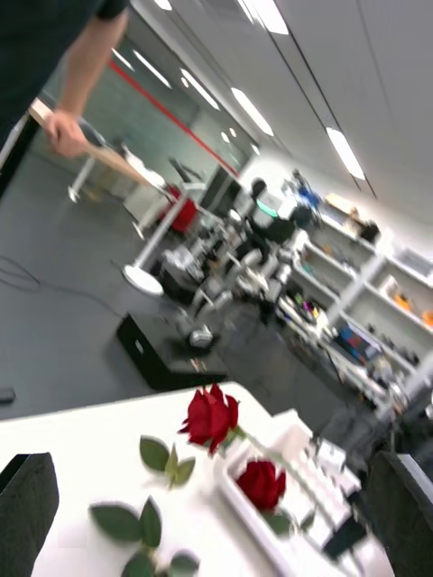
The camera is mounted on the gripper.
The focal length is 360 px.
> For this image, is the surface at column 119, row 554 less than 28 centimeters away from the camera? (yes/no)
No
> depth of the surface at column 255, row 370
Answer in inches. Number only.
141.6
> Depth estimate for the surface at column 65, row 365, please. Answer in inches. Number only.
75.3
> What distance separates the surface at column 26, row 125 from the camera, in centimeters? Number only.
136.2
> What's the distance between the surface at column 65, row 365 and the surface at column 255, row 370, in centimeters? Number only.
212.4
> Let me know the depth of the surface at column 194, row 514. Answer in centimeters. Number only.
55.0
